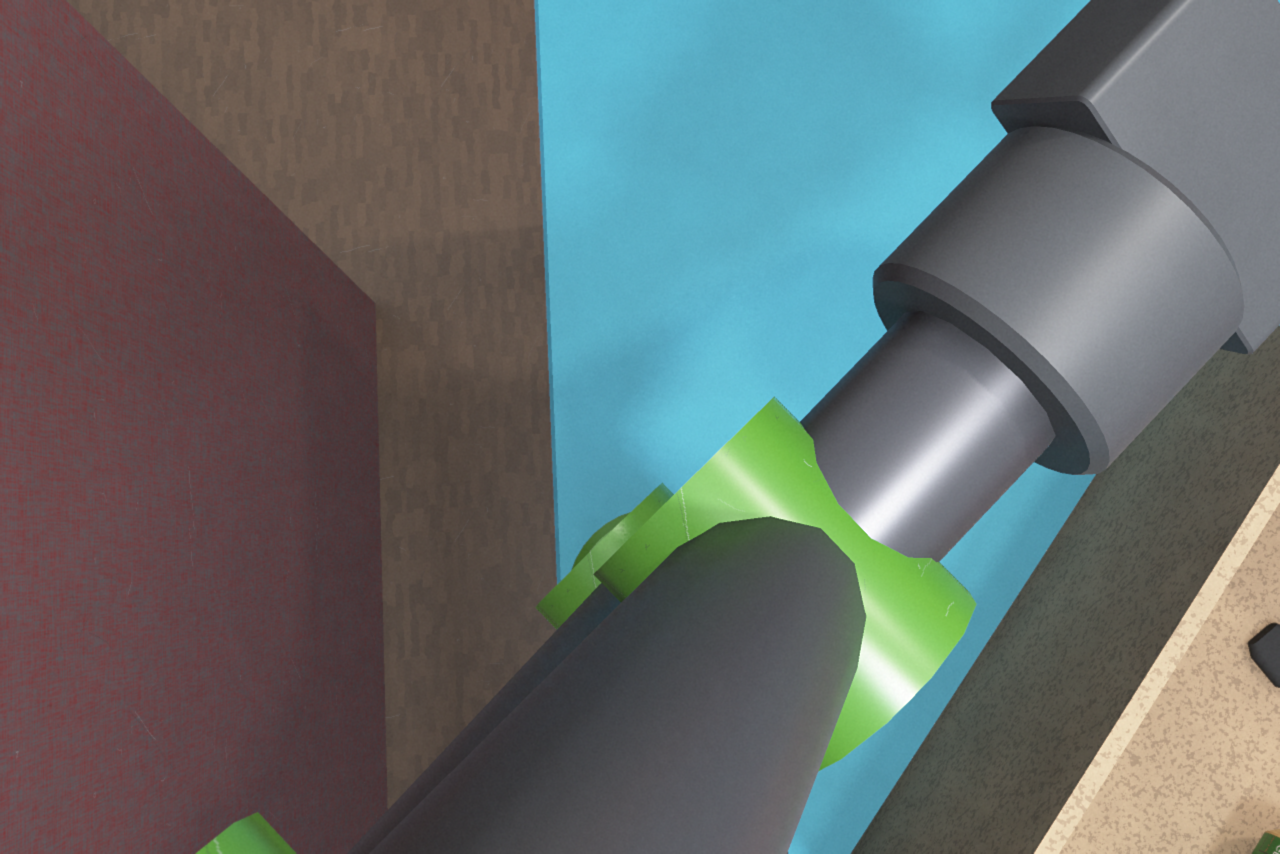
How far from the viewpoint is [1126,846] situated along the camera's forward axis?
0.556m

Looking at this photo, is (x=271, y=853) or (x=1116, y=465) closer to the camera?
(x=271, y=853)

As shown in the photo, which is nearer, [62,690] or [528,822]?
[528,822]

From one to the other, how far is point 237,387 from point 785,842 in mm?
754

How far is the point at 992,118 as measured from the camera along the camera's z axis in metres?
0.594

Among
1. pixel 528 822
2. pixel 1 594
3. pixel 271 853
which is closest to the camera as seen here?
pixel 271 853

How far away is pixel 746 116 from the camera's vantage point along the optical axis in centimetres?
59.2

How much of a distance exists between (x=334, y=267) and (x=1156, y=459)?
0.867 metres

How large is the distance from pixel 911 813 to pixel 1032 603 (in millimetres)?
111

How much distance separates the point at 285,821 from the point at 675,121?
0.647 m

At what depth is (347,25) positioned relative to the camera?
140.8 centimetres

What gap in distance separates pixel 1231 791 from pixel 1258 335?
0.354 meters

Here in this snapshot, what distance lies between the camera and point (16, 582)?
0.535m

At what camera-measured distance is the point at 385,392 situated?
4.478ft

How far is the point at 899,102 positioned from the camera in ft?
1.950

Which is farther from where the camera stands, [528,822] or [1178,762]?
[1178,762]

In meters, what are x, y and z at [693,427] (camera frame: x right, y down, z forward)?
(0.026, 0.000, 0.576)

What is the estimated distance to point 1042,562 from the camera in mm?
567

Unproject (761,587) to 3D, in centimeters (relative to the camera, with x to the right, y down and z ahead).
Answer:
(2.3, 3.0, 22.0)

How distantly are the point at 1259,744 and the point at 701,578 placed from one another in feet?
1.513

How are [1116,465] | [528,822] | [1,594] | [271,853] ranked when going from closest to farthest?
1. [271,853]
2. [528,822]
3. [1,594]
4. [1116,465]

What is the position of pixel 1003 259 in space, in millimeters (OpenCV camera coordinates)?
(81, -37, 263)

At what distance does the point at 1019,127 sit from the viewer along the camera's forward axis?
294 millimetres
